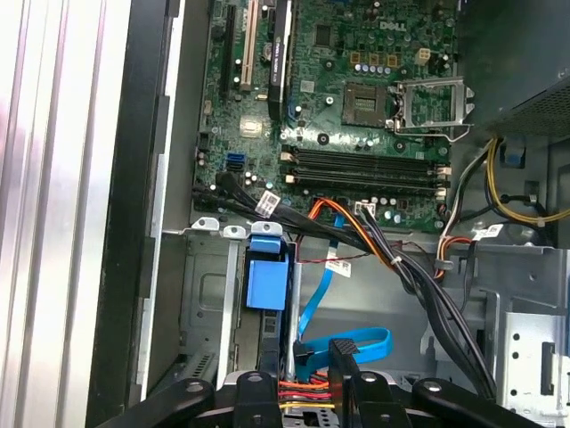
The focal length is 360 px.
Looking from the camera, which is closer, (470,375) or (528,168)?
(470,375)

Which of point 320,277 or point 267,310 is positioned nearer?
point 267,310

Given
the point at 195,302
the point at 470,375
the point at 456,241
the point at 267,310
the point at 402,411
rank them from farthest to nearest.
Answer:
the point at 195,302 > the point at 456,241 > the point at 470,375 > the point at 267,310 > the point at 402,411

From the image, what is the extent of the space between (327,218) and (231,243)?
14.3 cm

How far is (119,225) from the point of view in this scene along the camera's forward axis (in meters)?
0.18

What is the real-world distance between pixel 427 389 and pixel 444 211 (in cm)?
26.3

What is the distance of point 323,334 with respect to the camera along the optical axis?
0.35m

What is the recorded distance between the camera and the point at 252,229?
0.20 metres

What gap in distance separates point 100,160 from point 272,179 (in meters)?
0.18

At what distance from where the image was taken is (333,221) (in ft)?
1.04

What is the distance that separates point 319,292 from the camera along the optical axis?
11.17 inches

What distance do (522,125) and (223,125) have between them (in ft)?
0.87

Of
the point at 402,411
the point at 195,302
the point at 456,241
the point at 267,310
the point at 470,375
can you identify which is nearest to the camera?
the point at 402,411

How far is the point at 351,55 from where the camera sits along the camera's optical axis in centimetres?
34.4

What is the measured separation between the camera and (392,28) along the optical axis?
1.153 ft

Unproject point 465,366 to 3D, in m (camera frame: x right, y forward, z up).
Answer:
(0.119, 0.227, -0.096)

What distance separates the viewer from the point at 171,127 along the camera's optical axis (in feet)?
0.62

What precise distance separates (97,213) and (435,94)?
1.180 feet

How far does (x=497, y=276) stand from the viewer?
255mm

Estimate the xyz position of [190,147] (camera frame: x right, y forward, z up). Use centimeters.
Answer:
(-8.3, 31.6, 6.3)

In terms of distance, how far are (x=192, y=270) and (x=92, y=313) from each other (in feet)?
0.36

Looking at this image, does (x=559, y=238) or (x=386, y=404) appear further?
(x=559, y=238)

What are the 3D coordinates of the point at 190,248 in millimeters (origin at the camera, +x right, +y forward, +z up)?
(-92, 350, -30)
